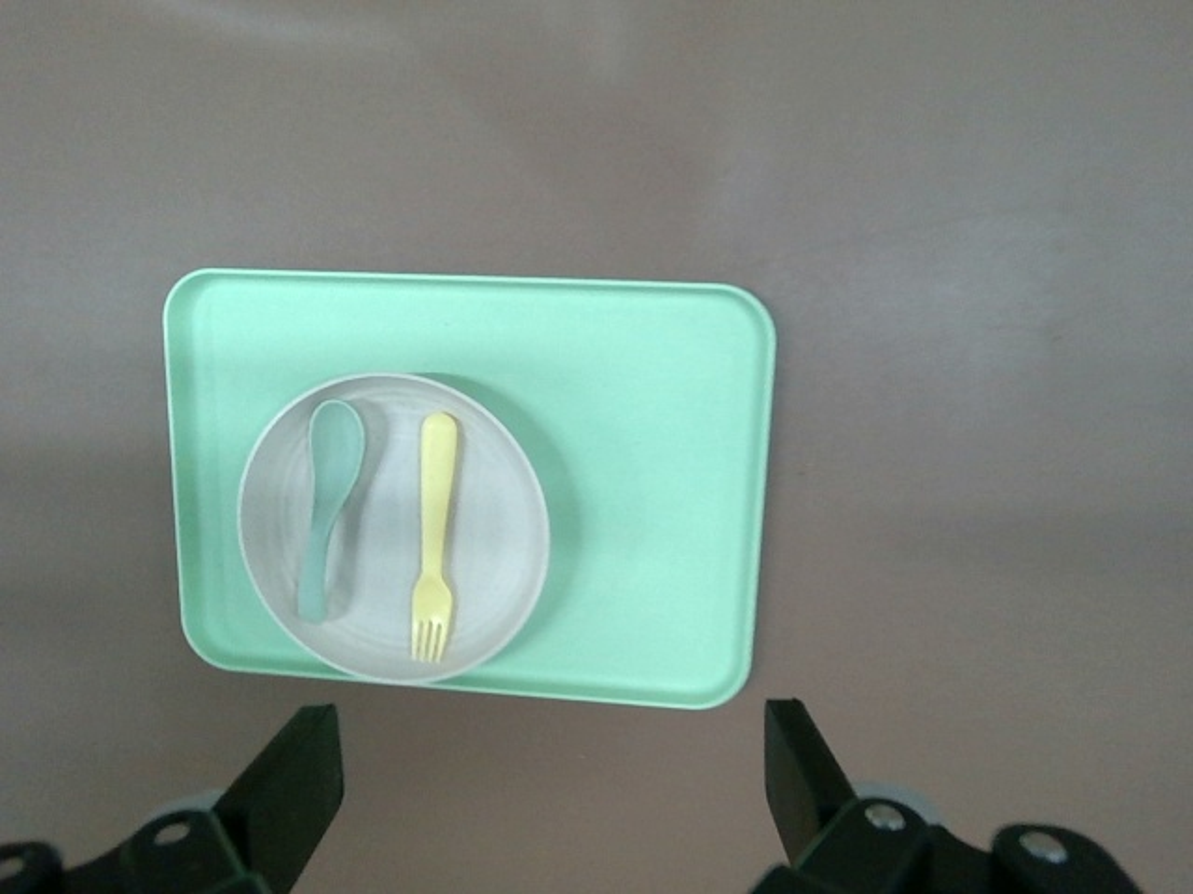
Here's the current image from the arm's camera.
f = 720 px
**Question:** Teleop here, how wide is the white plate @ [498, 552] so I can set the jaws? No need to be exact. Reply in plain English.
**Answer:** Roughly 19 centimetres.

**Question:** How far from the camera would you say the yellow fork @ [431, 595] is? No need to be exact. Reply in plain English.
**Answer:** Approximately 46 centimetres.

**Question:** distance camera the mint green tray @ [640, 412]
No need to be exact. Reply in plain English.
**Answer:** About 44 centimetres.

